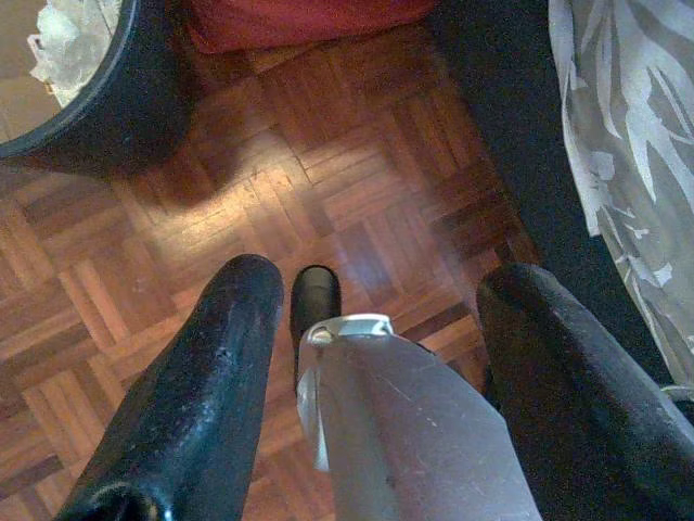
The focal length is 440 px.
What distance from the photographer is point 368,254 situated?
640 millimetres

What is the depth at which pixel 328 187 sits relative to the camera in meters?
0.63

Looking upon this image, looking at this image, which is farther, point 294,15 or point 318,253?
point 318,253

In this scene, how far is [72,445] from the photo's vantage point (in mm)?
625

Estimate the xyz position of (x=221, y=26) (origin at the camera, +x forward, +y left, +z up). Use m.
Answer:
(0.534, 0.157, 0.289)

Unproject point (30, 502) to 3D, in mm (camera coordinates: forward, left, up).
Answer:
(625, 459, -348)

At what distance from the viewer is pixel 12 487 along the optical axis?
2.041 feet

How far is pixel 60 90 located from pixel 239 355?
532mm

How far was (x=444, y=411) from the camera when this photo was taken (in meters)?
0.16

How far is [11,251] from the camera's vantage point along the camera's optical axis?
0.61 meters

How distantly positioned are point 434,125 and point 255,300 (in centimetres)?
61.1

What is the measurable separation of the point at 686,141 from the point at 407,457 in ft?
1.09

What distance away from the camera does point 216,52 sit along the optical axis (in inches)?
23.20

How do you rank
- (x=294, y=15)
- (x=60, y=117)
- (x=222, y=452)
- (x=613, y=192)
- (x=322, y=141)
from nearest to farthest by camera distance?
(x=222, y=452) < (x=60, y=117) < (x=613, y=192) < (x=294, y=15) < (x=322, y=141)

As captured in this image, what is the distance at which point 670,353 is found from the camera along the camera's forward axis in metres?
0.45

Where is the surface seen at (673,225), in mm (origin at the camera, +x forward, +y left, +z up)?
(366, -276, 30)

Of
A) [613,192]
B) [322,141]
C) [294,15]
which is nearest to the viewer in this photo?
[613,192]

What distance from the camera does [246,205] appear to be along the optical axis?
62.2 centimetres

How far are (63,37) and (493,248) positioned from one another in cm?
59.1

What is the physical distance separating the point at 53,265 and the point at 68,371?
0.15 metres

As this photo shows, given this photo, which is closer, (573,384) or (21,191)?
(573,384)

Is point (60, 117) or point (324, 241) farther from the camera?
point (324, 241)

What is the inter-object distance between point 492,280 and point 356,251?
21.22 inches
